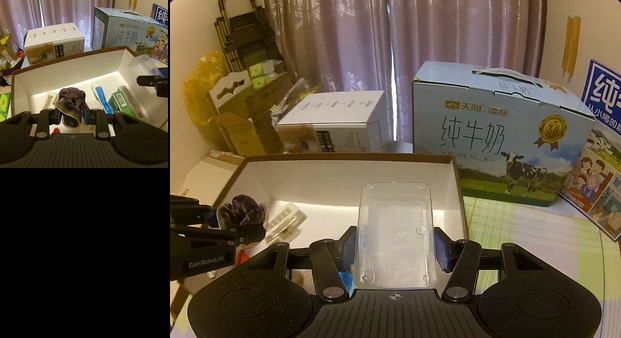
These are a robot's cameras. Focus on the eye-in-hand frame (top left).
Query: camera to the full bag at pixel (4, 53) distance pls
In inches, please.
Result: Roughly 24.5 in
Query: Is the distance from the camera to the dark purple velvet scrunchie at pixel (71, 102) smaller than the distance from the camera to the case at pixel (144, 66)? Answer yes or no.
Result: Yes
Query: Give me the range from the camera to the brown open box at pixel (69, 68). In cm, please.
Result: Roughly 28.0 cm
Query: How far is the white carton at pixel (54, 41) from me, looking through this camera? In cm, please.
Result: Roughly 26.7 cm
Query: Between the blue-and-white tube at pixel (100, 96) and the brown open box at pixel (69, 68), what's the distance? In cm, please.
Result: Roughly 11.3 cm
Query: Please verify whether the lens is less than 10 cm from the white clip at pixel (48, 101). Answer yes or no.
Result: No
